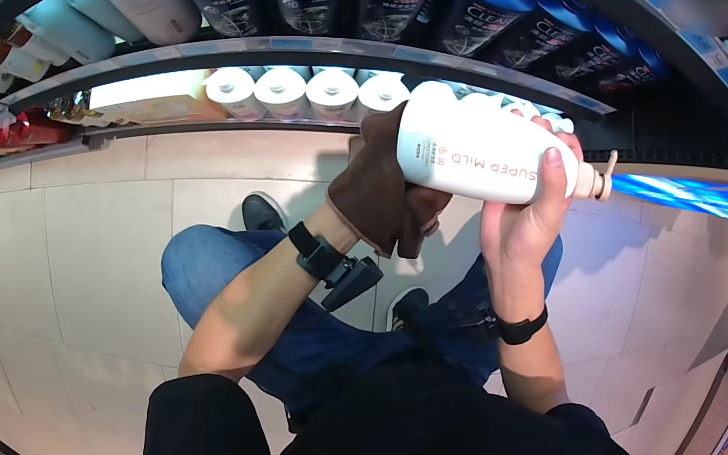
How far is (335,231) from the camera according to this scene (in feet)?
1.057

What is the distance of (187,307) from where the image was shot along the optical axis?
346 mm

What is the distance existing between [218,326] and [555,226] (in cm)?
34.6

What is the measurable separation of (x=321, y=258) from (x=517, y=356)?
273 mm

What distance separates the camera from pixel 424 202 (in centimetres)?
33.0

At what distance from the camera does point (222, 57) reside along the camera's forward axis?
1.374ft

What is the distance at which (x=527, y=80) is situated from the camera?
16.89 inches

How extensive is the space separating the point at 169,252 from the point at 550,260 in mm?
653

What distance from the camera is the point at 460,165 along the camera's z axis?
0.276 meters

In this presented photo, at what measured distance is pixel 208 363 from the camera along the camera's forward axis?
0.297m

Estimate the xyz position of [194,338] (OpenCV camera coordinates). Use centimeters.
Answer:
(-19.0, 11.9, 31.9)

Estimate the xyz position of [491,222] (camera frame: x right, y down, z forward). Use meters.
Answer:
(0.129, -0.007, 0.318)

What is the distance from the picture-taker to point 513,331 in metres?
0.338

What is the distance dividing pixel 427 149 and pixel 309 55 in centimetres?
26.7

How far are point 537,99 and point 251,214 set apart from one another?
690 mm

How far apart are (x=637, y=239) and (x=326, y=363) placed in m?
1.296

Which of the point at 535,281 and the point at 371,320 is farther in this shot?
the point at 371,320

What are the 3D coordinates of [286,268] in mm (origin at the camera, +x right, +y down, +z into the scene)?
(-76, 39, 317)

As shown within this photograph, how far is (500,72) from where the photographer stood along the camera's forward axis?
42.6cm
